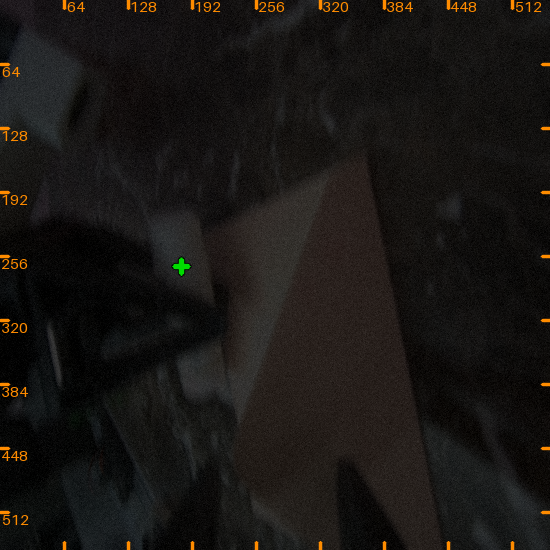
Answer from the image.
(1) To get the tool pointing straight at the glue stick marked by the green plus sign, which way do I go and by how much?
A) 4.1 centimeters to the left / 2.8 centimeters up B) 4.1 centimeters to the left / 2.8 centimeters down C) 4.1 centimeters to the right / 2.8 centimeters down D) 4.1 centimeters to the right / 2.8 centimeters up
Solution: A)
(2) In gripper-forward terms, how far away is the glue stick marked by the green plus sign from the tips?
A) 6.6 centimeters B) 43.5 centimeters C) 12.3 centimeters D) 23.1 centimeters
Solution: A)
